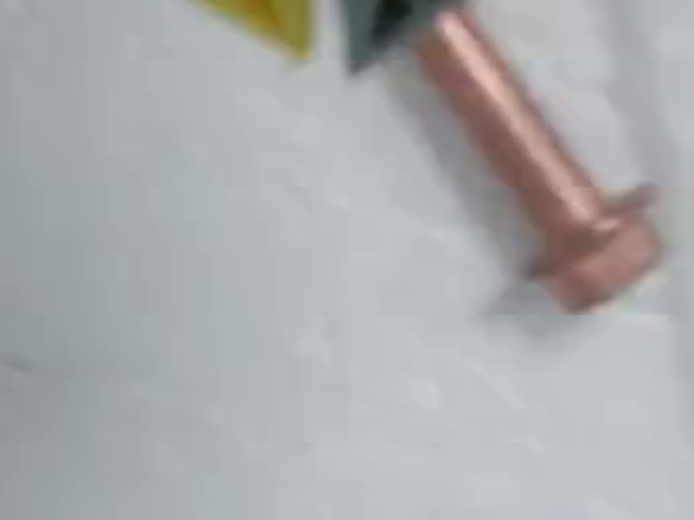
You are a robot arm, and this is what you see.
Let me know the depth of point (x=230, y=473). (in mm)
249

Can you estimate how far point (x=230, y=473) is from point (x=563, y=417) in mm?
93

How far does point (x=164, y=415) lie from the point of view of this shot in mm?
253

